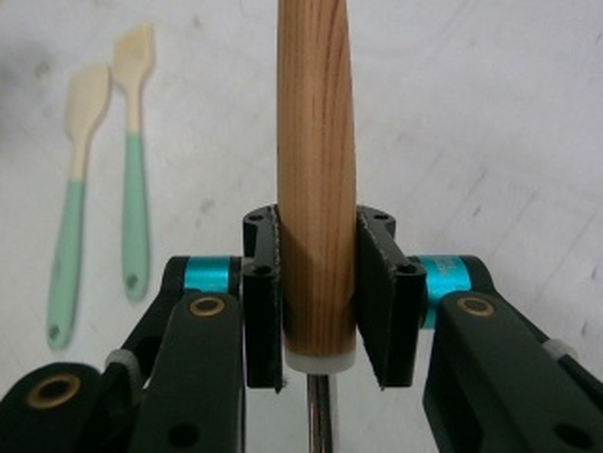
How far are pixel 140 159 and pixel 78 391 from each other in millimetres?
210

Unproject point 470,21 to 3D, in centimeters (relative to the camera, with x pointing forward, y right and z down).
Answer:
(19.6, 7.9, -9.6)

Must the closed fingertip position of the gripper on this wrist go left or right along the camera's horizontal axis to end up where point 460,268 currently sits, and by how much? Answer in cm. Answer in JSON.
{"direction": "right", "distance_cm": 2.9}

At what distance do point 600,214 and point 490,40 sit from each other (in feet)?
0.30

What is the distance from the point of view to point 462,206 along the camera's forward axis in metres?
0.17

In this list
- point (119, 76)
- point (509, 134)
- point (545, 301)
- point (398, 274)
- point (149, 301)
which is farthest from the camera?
point (119, 76)

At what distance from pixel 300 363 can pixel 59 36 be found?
380mm

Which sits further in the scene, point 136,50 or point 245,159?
point 136,50

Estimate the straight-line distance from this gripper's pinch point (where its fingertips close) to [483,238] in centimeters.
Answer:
8.1

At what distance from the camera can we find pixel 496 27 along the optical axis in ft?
0.62

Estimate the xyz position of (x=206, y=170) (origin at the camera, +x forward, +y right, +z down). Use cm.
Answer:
(22.1, -5.2, -3.0)

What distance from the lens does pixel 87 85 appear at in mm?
293

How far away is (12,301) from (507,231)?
271 mm

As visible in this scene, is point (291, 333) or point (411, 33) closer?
point (291, 333)

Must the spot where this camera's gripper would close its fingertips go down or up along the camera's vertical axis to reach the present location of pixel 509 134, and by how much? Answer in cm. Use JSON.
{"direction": "up", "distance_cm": 4.3}

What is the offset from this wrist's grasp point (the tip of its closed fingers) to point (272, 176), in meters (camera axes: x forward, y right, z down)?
(0.091, -0.016, -0.031)

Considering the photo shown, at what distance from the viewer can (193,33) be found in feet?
0.89

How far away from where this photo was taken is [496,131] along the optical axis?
0.17m

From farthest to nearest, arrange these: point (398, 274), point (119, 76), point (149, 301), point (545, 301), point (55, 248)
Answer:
point (119, 76) > point (55, 248) > point (149, 301) > point (545, 301) > point (398, 274)

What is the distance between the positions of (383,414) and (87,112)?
0.886 feet

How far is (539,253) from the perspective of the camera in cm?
15.0

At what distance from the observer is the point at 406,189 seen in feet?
0.58

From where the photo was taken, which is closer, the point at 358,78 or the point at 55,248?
the point at 358,78

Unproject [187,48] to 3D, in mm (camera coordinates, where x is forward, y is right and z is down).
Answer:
(267, -76, -119)

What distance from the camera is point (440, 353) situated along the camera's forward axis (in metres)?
0.07

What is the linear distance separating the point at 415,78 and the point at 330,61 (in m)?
0.12

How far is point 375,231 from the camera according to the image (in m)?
0.09
